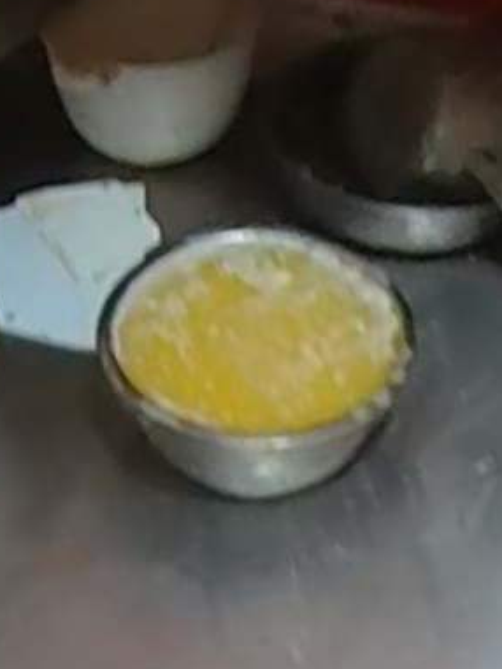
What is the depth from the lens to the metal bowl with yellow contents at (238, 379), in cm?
79.4
